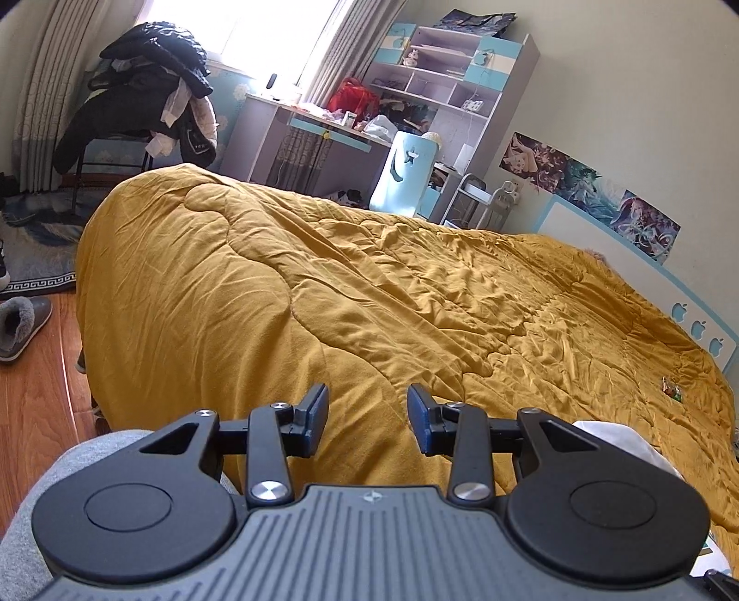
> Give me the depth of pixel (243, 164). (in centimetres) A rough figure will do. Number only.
190
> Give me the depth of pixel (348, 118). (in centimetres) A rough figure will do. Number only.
206
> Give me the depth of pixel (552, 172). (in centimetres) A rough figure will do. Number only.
184
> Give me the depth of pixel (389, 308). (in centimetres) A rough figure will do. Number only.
36
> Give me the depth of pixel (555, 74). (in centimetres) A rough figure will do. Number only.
167
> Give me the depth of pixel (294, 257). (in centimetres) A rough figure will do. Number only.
30
